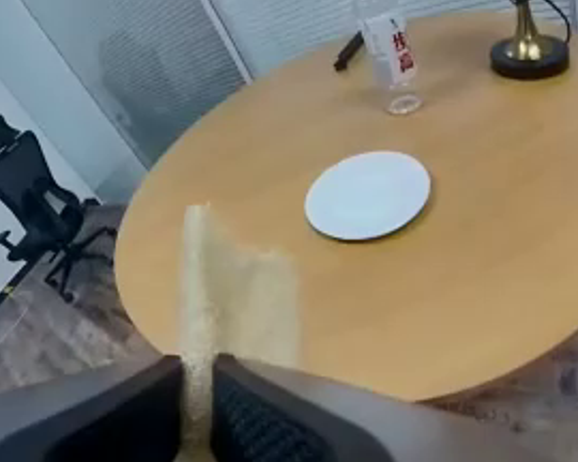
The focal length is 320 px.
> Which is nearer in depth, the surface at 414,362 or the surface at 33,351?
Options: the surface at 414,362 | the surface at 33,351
the surface at 414,362
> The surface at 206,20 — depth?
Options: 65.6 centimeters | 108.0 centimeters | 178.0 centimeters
108.0 centimeters
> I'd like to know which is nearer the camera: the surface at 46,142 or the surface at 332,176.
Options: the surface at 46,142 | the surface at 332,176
the surface at 332,176
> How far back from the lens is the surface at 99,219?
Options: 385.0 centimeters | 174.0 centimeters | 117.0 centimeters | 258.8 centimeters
258.8 centimeters
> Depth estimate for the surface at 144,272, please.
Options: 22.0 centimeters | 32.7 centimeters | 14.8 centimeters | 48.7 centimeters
48.7 centimeters
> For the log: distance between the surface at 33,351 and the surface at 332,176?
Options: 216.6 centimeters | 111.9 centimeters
216.6 centimeters
